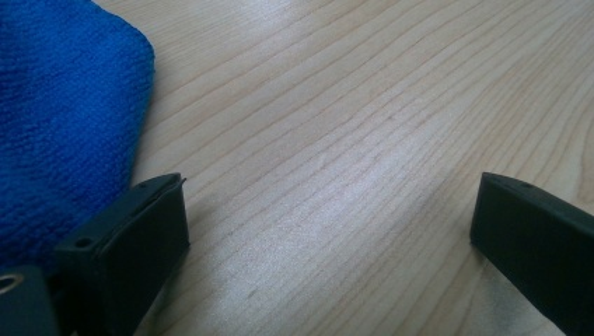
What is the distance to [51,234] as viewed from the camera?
0.234ft

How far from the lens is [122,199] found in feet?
0.227

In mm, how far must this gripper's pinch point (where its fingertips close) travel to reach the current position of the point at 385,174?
23

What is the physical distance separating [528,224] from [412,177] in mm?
42

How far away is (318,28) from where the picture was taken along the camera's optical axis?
142mm

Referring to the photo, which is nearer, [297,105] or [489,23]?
[297,105]

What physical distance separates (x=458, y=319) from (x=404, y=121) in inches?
2.75

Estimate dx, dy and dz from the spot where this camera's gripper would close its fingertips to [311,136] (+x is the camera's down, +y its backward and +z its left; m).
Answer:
(-0.019, -0.002, 0.004)

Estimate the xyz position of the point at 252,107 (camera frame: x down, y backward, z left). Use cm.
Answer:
(-2.4, -12.2, 1.8)

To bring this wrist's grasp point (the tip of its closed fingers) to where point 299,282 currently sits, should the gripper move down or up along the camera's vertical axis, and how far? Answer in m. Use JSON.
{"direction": "down", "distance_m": 0.027}

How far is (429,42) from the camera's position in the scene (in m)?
0.138

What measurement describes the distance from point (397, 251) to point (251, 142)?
0.063 m

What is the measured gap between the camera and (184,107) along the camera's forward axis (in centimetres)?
12.1

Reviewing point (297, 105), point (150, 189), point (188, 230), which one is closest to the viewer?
point (150, 189)

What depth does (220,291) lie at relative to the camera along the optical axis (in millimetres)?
91

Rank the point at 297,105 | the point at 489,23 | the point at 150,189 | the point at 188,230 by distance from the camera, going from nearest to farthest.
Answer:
the point at 150,189, the point at 188,230, the point at 297,105, the point at 489,23

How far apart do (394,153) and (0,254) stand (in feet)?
0.370

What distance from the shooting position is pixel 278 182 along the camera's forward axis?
10.7 cm

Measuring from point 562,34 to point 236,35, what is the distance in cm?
15.2

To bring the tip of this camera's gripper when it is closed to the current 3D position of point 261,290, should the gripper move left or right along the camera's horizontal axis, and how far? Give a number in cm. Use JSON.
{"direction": "left", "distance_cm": 2.0}

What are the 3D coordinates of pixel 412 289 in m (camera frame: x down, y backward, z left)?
(0.036, -0.091, -0.035)

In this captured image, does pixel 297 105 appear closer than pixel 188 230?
No

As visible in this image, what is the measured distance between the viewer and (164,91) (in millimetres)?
125

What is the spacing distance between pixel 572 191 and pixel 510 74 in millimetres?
54

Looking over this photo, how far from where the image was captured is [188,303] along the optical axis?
0.089 metres

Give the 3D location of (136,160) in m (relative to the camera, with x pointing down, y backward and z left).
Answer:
(-0.003, -0.111, 0.059)

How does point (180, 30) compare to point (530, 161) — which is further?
point (180, 30)
